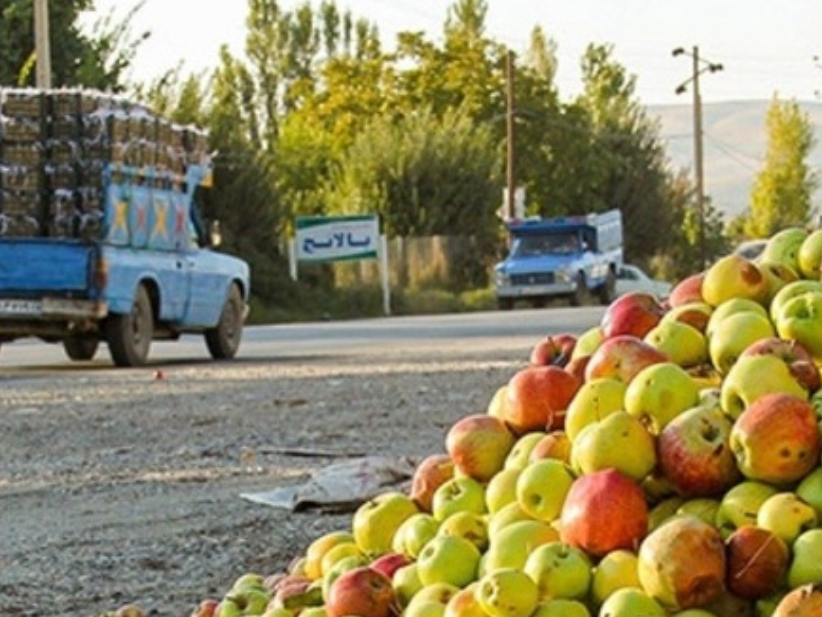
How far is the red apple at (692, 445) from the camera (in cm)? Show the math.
Endpoints: (699, 405), (698, 497)
True span ~ 14.3 cm
Apparent span = sqrt((699 - 698)**2 + (497 - 405)**2) = 92 px
Focal length ~ 2190 px
Distance from the camera = focal length * true span / apparent span = 2190 * 14.3 / 92 = 340.4 cm
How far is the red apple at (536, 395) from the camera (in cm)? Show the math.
Endpoints: (495, 397), (574, 397)
True span ~ 13.8 cm
Apparent span = 574 - 495 = 79 px
Distance from the camera = focal length * true span / apparent span = 2190 * 13.8 / 79 = 382.6 cm
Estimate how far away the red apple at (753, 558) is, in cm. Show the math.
Endpoints: (754, 525), (754, 601)
True span ~ 11.1 cm
Apparent span = 601 - 525 = 76 px
Distance from the camera = focal length * true span / apparent span = 2190 * 11.1 / 76 = 319.9 cm
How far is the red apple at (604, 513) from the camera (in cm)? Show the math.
Endpoints: (559, 515), (649, 515)
True span ~ 13.8 cm
Apparent span = 649 - 559 = 90 px
Distance from the camera = focal length * true span / apparent span = 2190 * 13.8 / 90 = 335.8 cm
